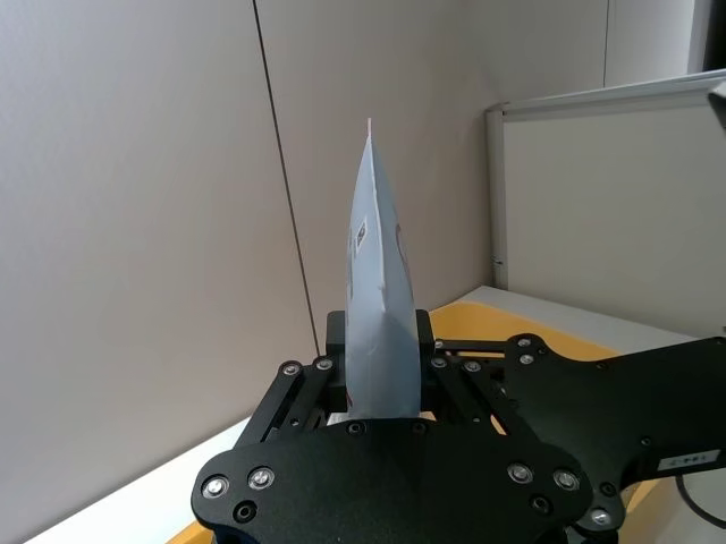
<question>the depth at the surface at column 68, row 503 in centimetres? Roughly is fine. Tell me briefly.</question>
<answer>About 48 cm from the camera.</answer>
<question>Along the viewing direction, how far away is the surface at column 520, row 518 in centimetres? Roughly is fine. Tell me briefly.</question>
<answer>Roughly 10 cm from the viewpoint.</answer>
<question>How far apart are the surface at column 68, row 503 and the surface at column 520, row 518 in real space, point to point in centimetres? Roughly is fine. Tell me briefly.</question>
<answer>Close to 56 cm.</answer>
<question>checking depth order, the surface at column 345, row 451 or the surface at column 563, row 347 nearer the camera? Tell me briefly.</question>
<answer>The surface at column 345, row 451, I think.</answer>
